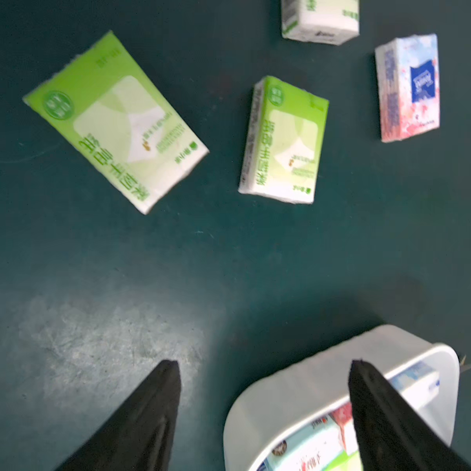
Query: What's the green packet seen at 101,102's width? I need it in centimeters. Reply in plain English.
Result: About 4.9 centimeters.
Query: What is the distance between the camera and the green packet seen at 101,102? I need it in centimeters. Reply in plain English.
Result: 13.1 centimeters or so.
